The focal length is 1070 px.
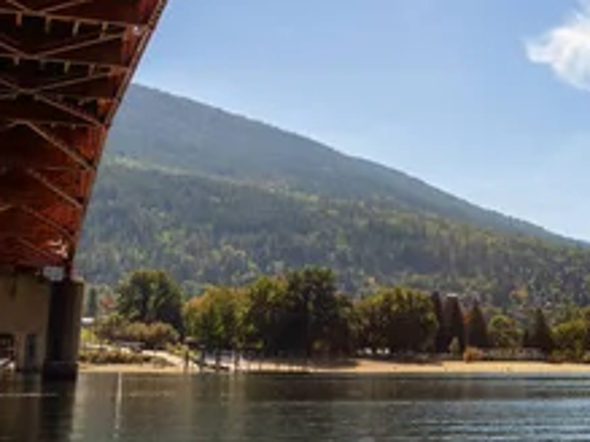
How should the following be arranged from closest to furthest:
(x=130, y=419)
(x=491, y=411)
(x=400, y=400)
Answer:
(x=130, y=419) → (x=491, y=411) → (x=400, y=400)

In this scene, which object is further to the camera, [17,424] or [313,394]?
[313,394]

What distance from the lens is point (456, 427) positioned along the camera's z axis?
127 feet

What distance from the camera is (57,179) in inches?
2259

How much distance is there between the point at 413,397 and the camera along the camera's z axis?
68243mm

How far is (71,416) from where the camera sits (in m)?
40.4

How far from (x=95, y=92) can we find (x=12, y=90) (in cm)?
301

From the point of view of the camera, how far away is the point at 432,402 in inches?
2386

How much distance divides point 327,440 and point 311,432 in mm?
3199

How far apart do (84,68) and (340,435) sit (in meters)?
17.2

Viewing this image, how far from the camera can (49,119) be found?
4698 centimetres

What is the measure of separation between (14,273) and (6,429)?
41.2m

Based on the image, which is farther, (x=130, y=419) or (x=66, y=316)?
(x=66, y=316)

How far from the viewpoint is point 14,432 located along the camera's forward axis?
3190 centimetres

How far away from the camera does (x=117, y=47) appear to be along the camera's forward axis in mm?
37880

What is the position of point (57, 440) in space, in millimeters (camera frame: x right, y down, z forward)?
(-5987, 5553, 29496)

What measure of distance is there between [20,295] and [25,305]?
0.78m

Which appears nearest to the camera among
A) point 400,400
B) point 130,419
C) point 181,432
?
point 181,432

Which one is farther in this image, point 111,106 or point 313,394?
point 313,394

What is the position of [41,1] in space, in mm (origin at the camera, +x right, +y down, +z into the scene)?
(-7182, -6309, 31297)

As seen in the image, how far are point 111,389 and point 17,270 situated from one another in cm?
1014

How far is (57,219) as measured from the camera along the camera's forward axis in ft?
209

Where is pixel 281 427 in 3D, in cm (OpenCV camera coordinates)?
(-35, 675, 3692)
